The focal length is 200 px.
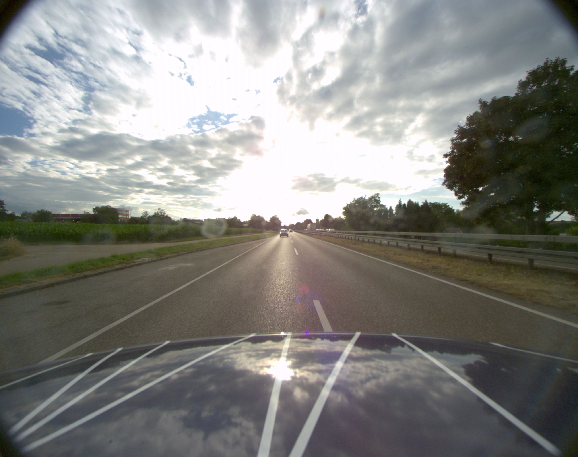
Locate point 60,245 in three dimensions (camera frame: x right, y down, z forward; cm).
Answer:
(-1817, 118, 1603)

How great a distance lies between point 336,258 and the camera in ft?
36.1

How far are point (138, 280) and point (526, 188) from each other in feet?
77.9

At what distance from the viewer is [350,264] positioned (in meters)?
8.96

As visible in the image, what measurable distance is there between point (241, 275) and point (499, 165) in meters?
20.2

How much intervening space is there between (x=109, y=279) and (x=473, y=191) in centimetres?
2623

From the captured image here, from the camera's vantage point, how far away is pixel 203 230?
1221 inches

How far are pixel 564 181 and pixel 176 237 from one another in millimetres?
32611

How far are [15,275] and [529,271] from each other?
56.8ft

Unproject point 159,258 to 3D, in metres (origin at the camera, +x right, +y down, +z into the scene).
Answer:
(-7.05, 1.50, 10.98)

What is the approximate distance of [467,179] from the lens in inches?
715

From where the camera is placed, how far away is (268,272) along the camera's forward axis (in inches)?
310

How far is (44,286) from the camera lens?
228 inches

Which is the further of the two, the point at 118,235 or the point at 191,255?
the point at 118,235

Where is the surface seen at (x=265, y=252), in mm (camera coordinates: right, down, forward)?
(-1760, 1574, 14809)

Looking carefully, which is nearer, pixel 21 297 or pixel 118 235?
pixel 21 297

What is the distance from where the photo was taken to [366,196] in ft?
174

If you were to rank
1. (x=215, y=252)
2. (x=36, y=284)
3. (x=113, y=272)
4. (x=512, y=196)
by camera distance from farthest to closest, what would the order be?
(x=512, y=196) > (x=215, y=252) > (x=113, y=272) > (x=36, y=284)

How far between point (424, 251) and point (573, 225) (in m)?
91.5

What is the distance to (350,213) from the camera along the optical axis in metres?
60.3

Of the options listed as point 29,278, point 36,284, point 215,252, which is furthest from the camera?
point 215,252

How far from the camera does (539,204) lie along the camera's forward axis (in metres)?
16.6

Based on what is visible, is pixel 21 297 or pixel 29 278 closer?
pixel 21 297
